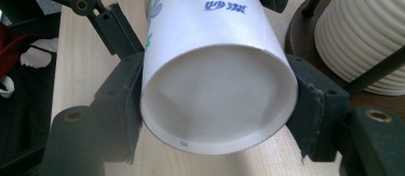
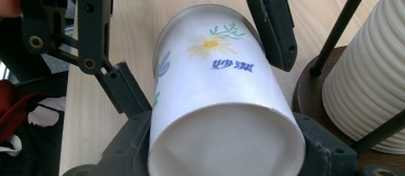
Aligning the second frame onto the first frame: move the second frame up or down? up
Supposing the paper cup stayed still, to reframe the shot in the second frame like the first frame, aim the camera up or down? down
